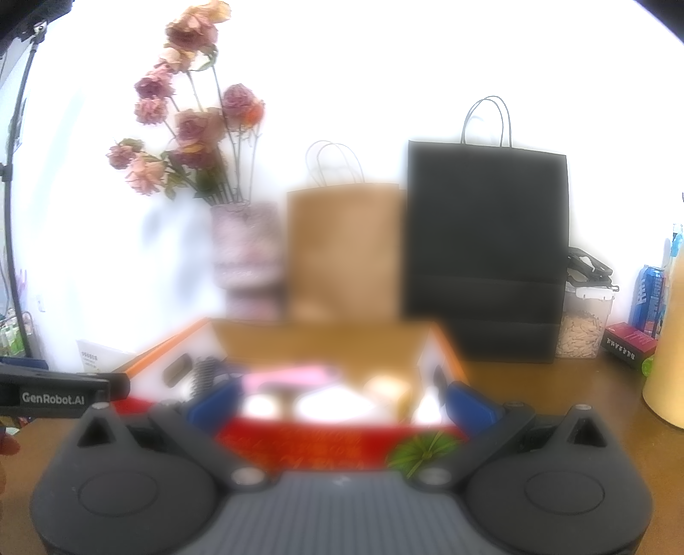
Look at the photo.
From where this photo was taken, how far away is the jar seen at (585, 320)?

Its depth is about 0.406 metres.

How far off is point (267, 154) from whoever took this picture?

0.567 metres.

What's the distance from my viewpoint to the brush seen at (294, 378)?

Roughly 0.331 metres from the viewpoint.

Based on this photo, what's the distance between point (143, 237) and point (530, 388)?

My estimate is 0.896 metres.

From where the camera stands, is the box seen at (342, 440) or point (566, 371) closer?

The box seen at (342, 440) is nearer the lens.

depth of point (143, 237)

0.703 metres.

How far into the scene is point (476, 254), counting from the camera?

Depth: 0.425 metres.

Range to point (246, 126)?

Its depth is about 0.337 metres.

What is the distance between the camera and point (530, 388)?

Point (530, 388) sits about 0.363 metres away.

